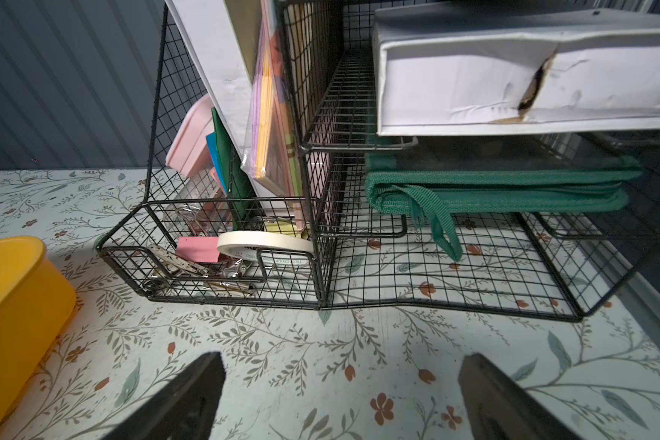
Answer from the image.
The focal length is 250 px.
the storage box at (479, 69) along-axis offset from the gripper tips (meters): 0.083
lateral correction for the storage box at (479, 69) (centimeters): right 6.7
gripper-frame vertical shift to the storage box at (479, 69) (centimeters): up 9.4
